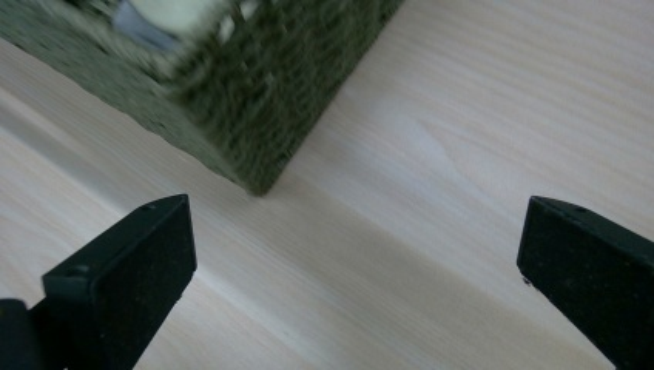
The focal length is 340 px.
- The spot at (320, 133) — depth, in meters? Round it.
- 0.21 m.
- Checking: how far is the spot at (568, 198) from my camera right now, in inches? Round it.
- 7 in.
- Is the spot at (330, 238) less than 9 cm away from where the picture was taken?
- No.
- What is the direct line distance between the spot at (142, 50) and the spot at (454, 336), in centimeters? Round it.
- 18 cm.
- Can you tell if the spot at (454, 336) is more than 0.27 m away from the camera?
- No.
